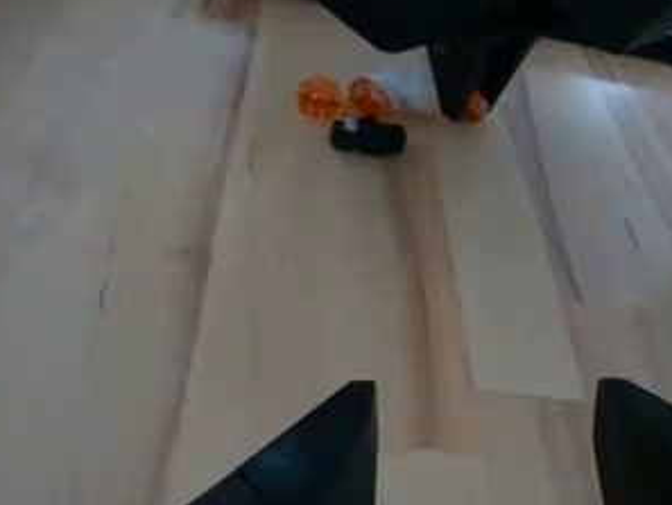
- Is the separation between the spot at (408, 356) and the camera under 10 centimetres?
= No
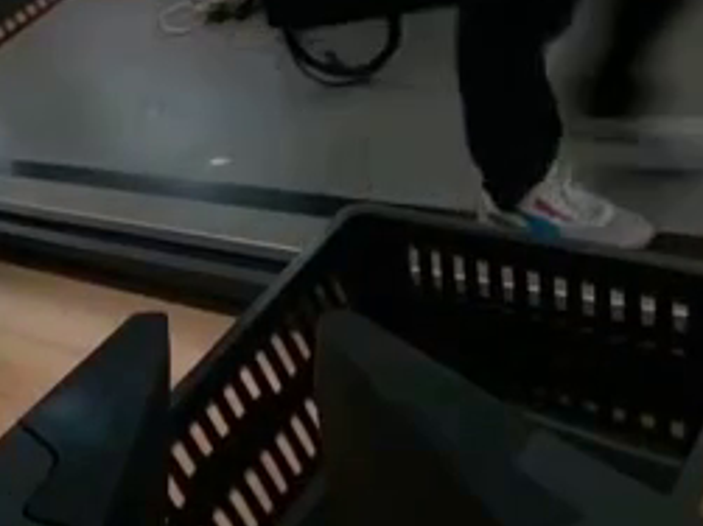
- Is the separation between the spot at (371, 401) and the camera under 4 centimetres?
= No
